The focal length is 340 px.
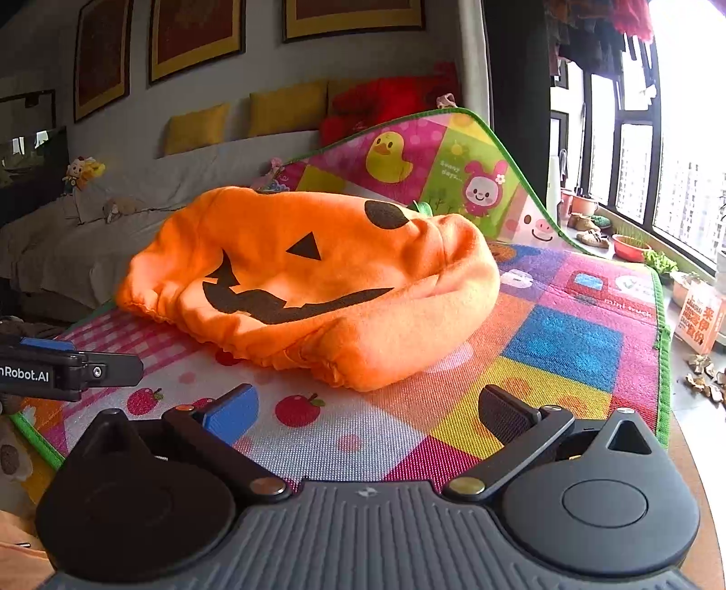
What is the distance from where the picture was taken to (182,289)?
0.30 metres

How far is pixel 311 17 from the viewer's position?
1.18 metres

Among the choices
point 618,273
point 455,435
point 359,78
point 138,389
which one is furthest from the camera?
point 359,78

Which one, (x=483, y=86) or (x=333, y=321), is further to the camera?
(x=483, y=86)

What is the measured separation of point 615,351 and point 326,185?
0.78 m

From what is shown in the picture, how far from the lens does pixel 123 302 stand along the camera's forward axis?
0.889ft

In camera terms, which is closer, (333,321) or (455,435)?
(455,435)

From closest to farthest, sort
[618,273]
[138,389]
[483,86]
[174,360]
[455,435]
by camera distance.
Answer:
[455,435]
[138,389]
[174,360]
[618,273]
[483,86]

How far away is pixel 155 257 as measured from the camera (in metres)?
0.34

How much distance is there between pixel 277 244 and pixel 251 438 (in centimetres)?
22.6

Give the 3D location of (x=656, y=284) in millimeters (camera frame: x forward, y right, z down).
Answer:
(330, 386, -30)

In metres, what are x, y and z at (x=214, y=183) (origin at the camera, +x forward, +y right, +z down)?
(1.403, -0.718, -0.582)

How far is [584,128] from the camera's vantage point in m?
2.84

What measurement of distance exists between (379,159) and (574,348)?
62.0 cm

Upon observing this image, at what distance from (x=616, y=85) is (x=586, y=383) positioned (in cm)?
354.5

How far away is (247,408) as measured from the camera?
0.12 m

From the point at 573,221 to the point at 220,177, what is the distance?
2.91 metres

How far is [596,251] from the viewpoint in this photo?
2.15m

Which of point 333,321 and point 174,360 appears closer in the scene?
point 333,321

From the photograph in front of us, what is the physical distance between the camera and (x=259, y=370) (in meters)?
0.24

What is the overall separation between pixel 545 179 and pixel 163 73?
2.11 m

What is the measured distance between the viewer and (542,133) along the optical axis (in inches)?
41.31

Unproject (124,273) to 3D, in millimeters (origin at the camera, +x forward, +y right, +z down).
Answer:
(975, -864, -120)
